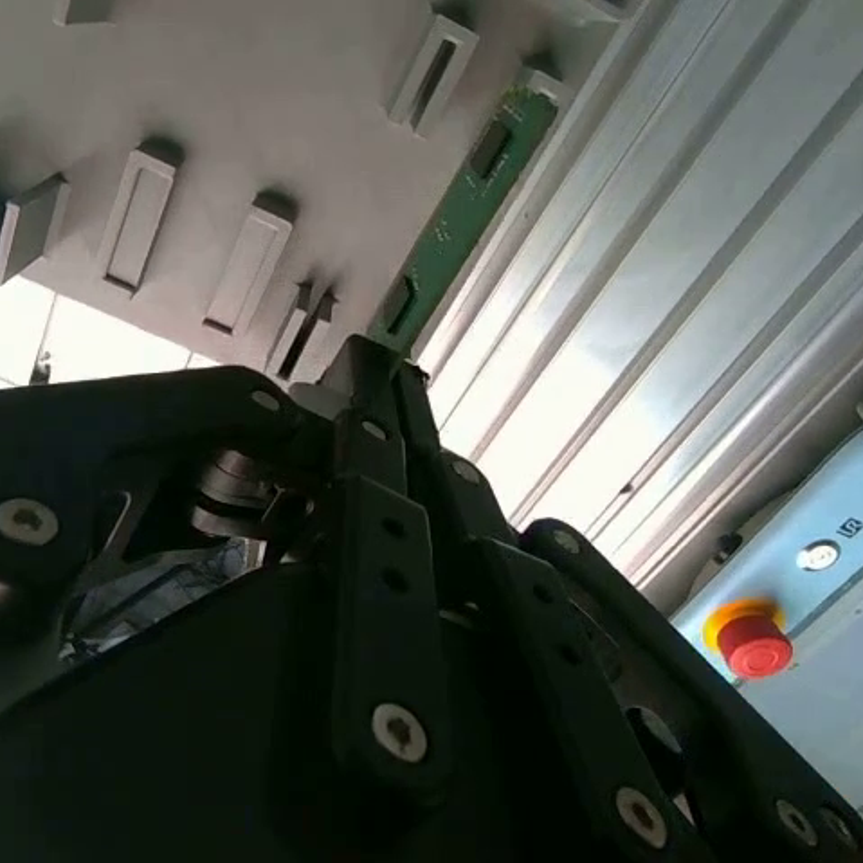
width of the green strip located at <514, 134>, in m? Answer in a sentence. Side to side, the width of the green strip located at <514, 134> is about 0.012 m.
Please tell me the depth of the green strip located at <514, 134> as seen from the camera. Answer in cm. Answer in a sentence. The distance between the lens and the green strip located at <514, 134> is 15.8 cm.
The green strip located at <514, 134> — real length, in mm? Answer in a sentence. Based on the photo, the length of the green strip located at <514, 134> is estimated at 65 mm.
